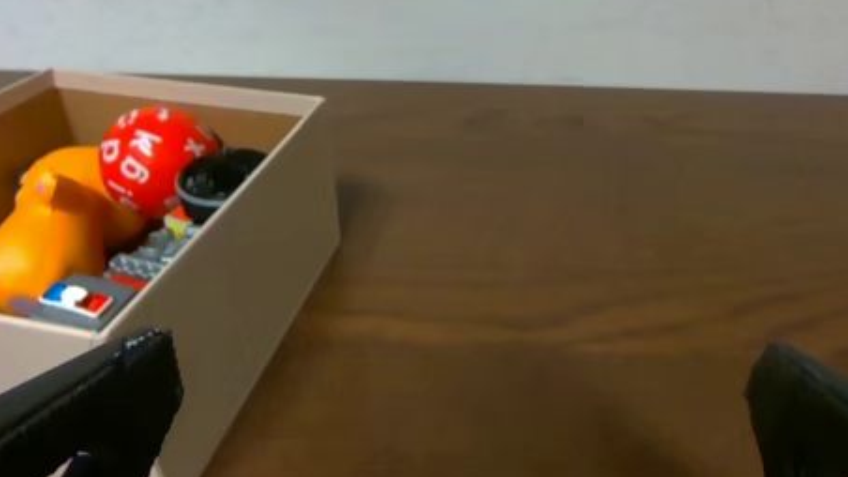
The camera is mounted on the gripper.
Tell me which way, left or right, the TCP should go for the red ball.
left
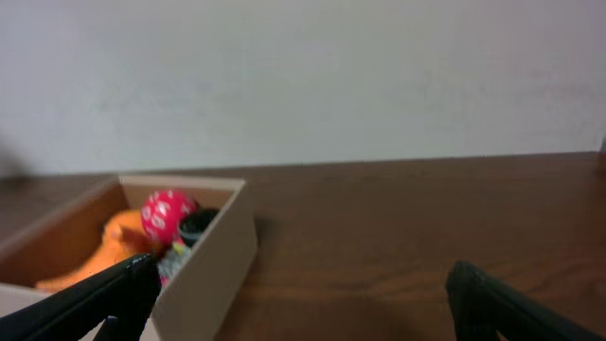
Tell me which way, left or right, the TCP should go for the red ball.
left
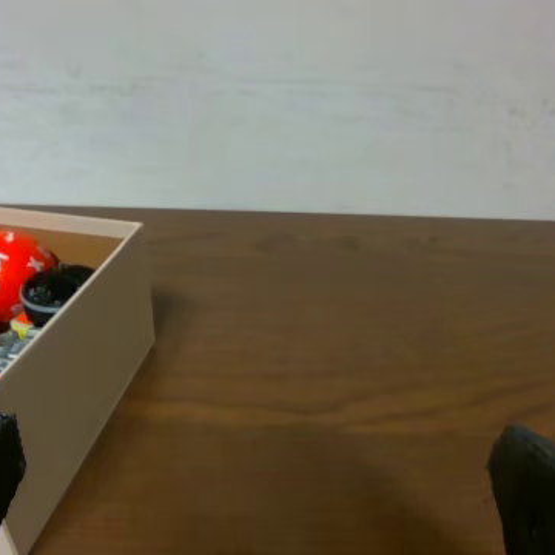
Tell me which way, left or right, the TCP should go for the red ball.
left
